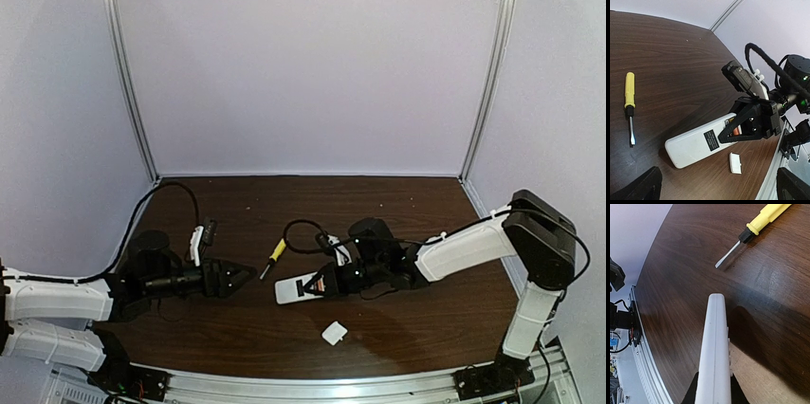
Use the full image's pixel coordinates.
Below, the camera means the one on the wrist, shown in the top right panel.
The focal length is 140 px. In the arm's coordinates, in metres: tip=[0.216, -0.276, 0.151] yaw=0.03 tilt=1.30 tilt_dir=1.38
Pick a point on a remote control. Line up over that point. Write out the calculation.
Remote control: at (693, 148)
Spot straight below the gripper: (660, 192)
Error right in the image ≈ 0.025 m
Error up in the image ≈ 0.071 m
Image right, in the arm's axes = (cos(yaw), sin(yaw)) = (cos(0.03), sin(0.03)) = (1.000, 0.030)
Image up, in the arm's axes = (-sin(yaw), cos(yaw)) = (-0.030, 1.000)
Move = error right × image right + error up × image up = 0.025 × (1.000, 0.030) + 0.071 × (-0.030, 1.000) = (0.023, 0.072) m
Goal = tip + move = (0.216, -0.276) + (0.023, 0.072) = (0.239, -0.204) m
Distance to move = √(0.023² + 0.072²) = 0.076 m
Already lined up (within 0.02 m)? 0.076 ≥ 0.02, so no
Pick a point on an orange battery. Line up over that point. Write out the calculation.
Orange battery: at (735, 130)
Spot straight below the gripper: (660, 192)
Error right in the image ≈ 0.085 m
Error up in the image ≈ 0.111 m
Image right, in the arm's axes = (cos(yaw), sin(yaw)) = (cos(0.03), sin(0.03)) = (1.000, 0.030)
Image up, in the arm's axes = (-sin(yaw), cos(yaw)) = (-0.030, 1.000)
Move = error right × image right + error up × image up = 0.085 × (1.000, 0.030) + 0.111 × (-0.030, 1.000) = (0.082, 0.114) m
Goal = tip + move = (0.216, -0.276) + (0.082, 0.114) = (0.298, -0.162) m
Distance to move = √(0.082² + 0.114²) = 0.140 m
Already lined up (within 0.02 m)? 0.140 ≥ 0.02, so no
